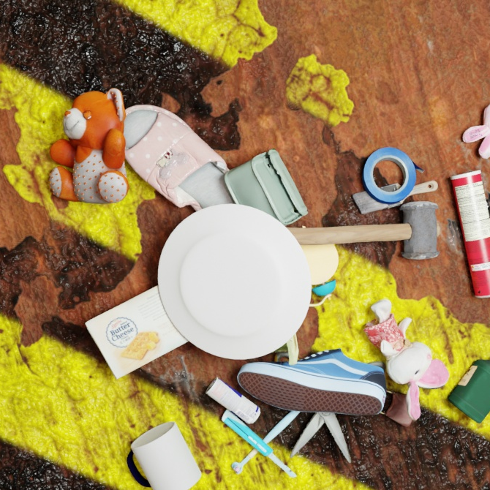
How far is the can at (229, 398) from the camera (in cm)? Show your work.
Edge pixels: (209, 384), (257, 418)
Actual size across the line of sight ≈ 9.8 cm
Size in pixels = sqrt((257 - 209)^2 + (418 - 384)^2) = 59 px
Focal length ≈ 670 px
Depth = focal length * actual size / size in pixels = 670 * 9.8 / 59 = 111.3 cm
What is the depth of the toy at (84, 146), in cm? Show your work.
Edge pixels: (91, 91), (90, 203)
Actual size across the line of sight ≈ 17.0 cm
Size in pixels = sqrt((91 - 90)^2 + (203 - 91)^2) = 112 px
Depth = focal length * actual size / size in pixels = 670 * 17.0 / 112 = 101.7 cm
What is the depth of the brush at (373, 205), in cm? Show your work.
Edge pixels: (355, 204), (438, 184)
Actual size across the line of sight ≈ 14.5 cm
Size in pixels = sqrt((438 - 355)^2 + (204 - 184)^2) = 85 px
Depth = focal length * actual size / size in pixels = 670 * 14.5 / 85 = 114.3 cm
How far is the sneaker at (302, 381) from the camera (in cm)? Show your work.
Edge pixels: (236, 376), (385, 385)
Actual size across the line of sight ≈ 24.7 cm
Size in pixels = sqrt((385 - 236)^2 + (385 - 376)^2) = 149 px
Depth = focal length * actual size / size in pixels = 670 * 24.7 / 149 = 111.1 cm
